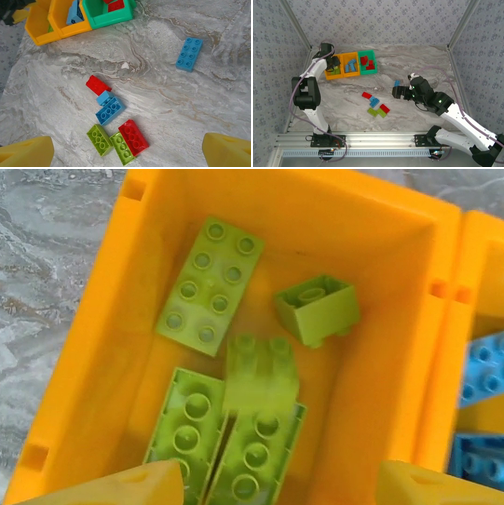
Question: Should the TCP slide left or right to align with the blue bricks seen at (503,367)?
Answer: right

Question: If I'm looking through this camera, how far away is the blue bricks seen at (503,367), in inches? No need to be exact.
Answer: 8 inches

